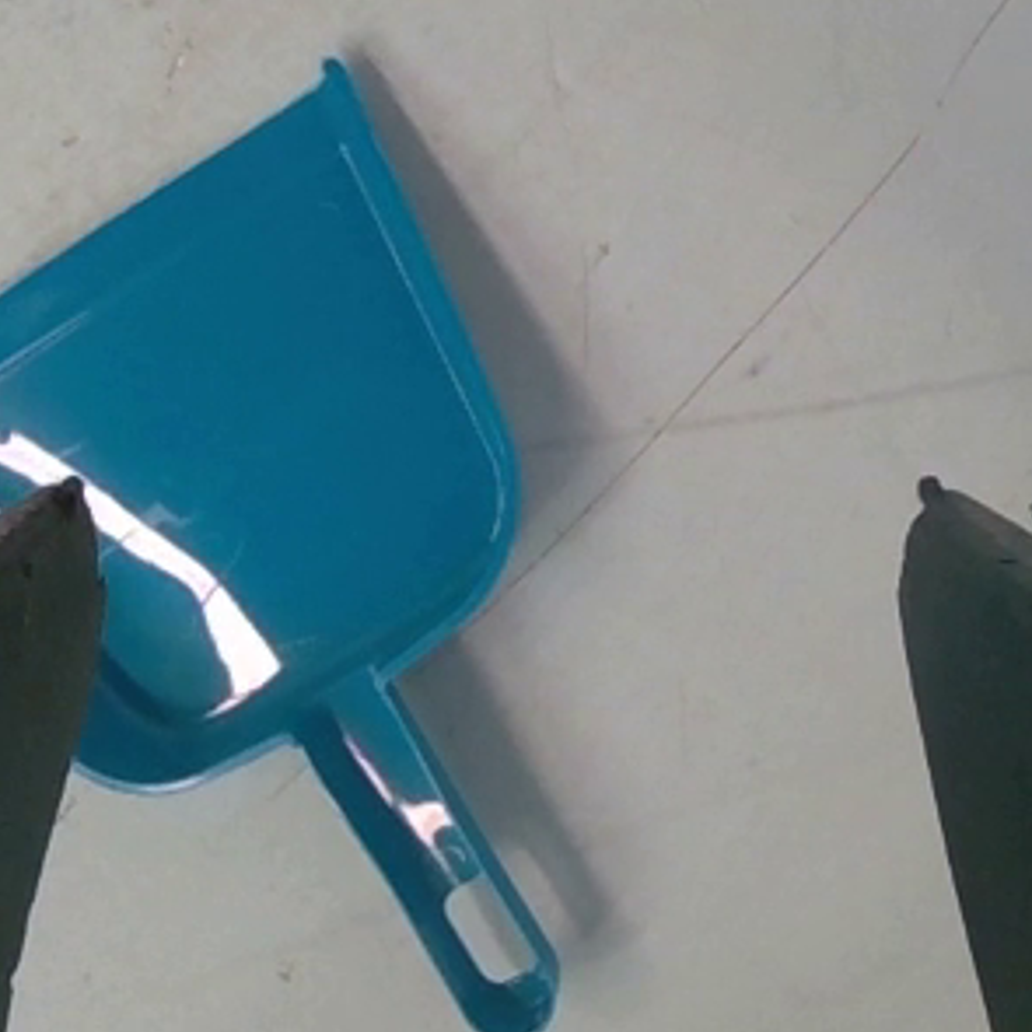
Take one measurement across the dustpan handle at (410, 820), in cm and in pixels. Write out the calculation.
Real size ≈ 7.6 cm
Opposite edges: (333, 693), (539, 1030)
Apparent size = √((539 − 333)² + (1030 − 693)²) = 395 px
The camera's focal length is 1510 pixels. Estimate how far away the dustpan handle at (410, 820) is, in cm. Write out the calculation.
Depth = focal length × real size / apparent size = 1510 × 7.6 / 395 = 29.1 cm
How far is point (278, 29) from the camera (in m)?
0.321
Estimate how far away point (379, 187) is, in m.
0.310
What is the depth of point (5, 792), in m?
0.122
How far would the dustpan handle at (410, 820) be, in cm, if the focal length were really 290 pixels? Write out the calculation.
Depth = focal length × real size / apparent size = 290 × 7.6 / 395 = 5.6 cm
